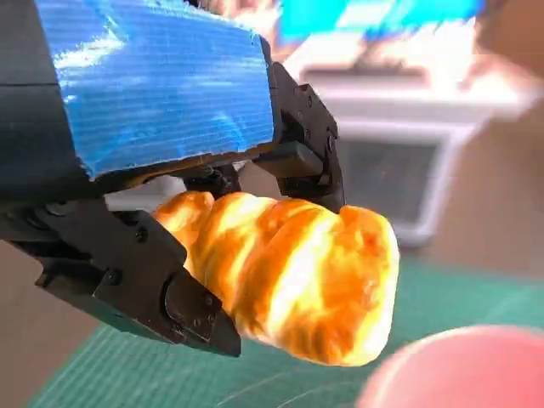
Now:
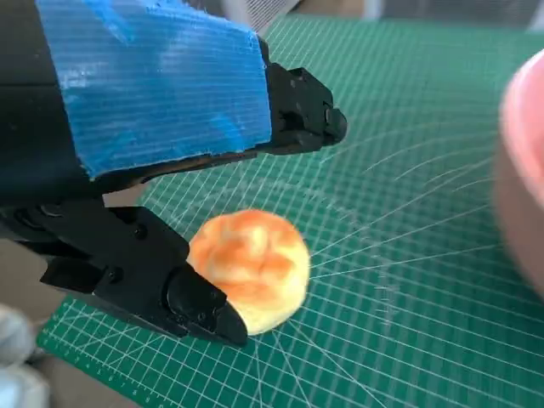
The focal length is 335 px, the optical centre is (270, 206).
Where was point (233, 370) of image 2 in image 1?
out of view
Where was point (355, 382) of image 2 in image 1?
out of view
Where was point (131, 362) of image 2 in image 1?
out of view
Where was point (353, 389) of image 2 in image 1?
out of view
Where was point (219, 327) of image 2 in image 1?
on the gripper
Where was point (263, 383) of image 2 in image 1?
out of view
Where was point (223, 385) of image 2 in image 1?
out of view
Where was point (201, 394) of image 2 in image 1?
out of view
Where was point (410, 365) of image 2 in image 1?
out of view
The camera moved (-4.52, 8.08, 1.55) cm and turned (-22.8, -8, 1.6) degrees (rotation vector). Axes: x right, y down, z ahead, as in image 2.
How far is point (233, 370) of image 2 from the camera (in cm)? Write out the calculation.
Match in image 1: out of view, so can't triangulate
Depth by eye ≈ 19.3 cm
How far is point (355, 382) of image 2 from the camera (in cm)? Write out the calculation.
Match in image 1: out of view, so can't triangulate
Depth by eye ≈ 18.0 cm
